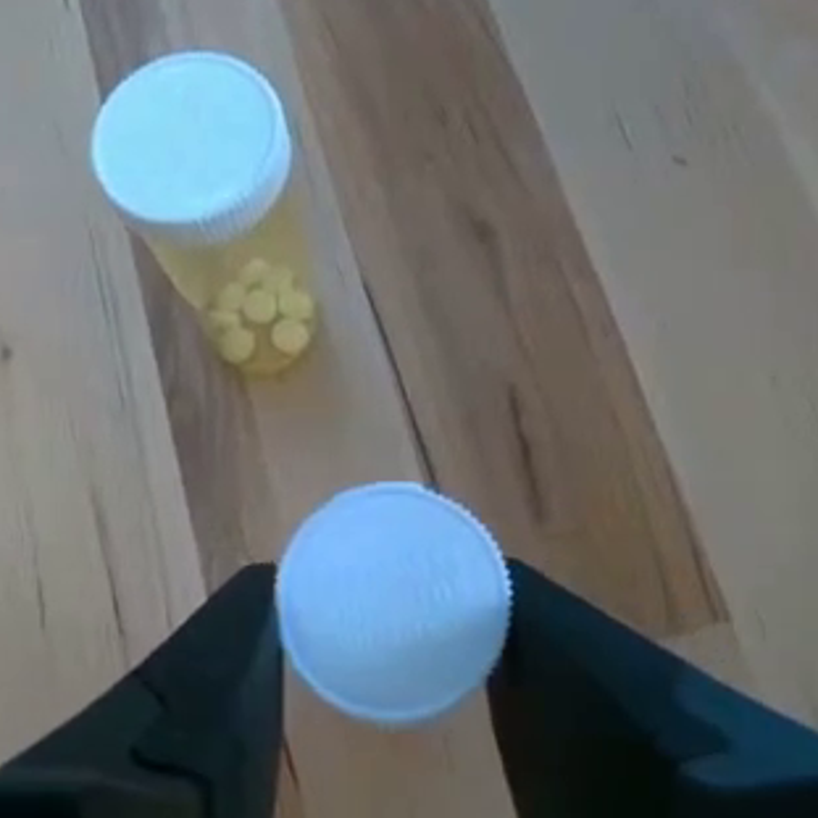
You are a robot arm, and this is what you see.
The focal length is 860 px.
Input: Taking the white cap at (393, 593) as the starting point, is the small vial at (190, 130) up or down in the frame?
Output: up
Input: Is the white cap at (393, 593) on the right-hand or left-hand side of the small vial at (190, 130) in this picture?
Output: right
Input: Is the white cap at (393, 593) narrow enough for fingers limited to a 0.011 m opening?
Output: nope
